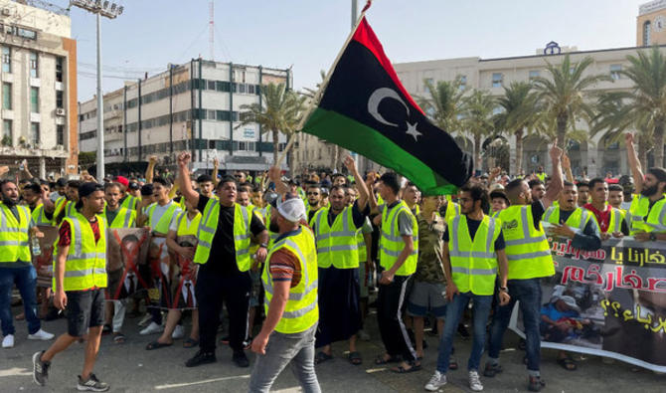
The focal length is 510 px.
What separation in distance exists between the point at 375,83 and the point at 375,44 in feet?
1.25

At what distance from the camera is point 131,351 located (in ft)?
19.0

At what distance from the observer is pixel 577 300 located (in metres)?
5.47

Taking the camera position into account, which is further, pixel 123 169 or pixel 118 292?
pixel 123 169

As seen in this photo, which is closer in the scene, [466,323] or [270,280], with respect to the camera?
[270,280]

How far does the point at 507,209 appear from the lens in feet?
16.9

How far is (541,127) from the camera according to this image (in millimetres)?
33938

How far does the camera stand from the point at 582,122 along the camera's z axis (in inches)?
2078

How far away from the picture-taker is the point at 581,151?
5391cm

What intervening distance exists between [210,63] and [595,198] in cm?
5633

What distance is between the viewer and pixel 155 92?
65188 mm

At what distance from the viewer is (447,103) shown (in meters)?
33.3

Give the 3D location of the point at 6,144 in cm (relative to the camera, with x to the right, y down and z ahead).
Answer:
(-2878, -456, 4506)

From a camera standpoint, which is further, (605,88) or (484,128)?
(605,88)

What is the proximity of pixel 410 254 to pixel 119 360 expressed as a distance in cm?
330

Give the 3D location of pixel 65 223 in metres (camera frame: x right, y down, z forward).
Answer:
(-2.49, 0.25, 4.74)

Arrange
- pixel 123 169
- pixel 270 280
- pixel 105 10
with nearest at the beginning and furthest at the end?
1. pixel 270 280
2. pixel 105 10
3. pixel 123 169

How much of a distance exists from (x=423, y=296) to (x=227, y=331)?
2630 millimetres

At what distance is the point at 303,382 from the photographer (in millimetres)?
3709

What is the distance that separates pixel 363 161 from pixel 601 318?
56.2 metres

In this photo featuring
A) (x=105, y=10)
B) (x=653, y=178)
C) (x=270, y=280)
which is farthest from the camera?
(x=105, y=10)

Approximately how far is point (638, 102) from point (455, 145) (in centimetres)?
2398

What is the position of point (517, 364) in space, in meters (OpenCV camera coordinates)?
(1.98, 1.80, 5.49)
